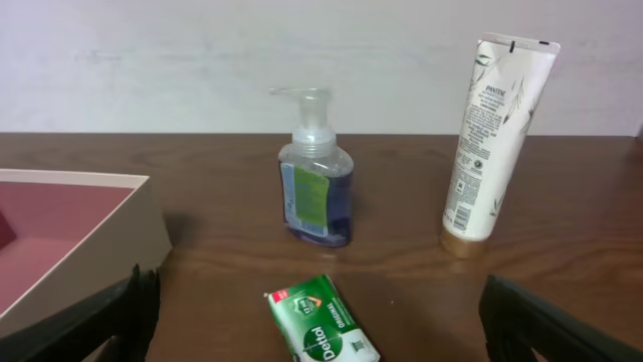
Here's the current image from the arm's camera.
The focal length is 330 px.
Q: wrist view, fingers at the green soap bar located at <322, 322>, up or down?
A: Down
Q: distance from fingertips to the white tube located at <492, 141> in centimetres?
A: ~23.6 cm
Q: Advance the TCP 31 cm along its approach direction: would it remain short of the pump bottle located at <313, 181>? True or false?
A: False
Q: How far apart sideways are the gripper tips and the pump bottle located at <313, 181>, and in what direction in centimetres?
A: 0.6 cm left
Q: Along the gripper's axis, how far is the green soap bar located at <322, 322> ahead of the jaws in centimetres?
A: ~10.3 cm
